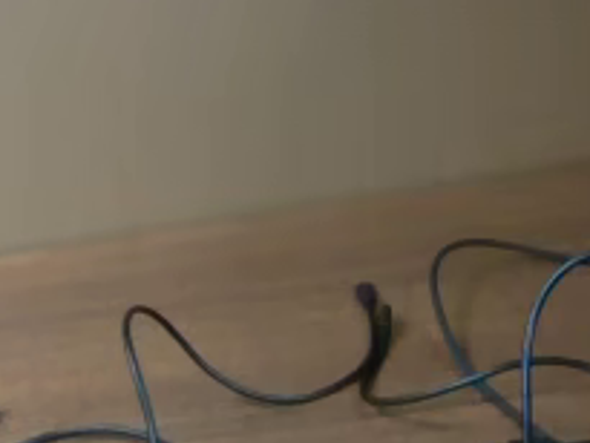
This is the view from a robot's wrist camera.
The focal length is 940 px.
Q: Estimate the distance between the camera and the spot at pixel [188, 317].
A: ~0.517 meters.
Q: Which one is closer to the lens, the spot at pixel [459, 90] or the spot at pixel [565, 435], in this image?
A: The spot at pixel [565, 435].
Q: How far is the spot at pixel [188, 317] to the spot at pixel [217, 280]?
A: ~0.045 meters.
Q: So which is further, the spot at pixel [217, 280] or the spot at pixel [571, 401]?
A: The spot at pixel [217, 280].
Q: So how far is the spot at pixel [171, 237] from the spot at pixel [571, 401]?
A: ~0.280 meters.
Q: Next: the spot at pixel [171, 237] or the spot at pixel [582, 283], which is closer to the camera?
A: The spot at pixel [582, 283].
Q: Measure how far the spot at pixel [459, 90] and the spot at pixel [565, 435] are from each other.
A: ~0.298 meters.
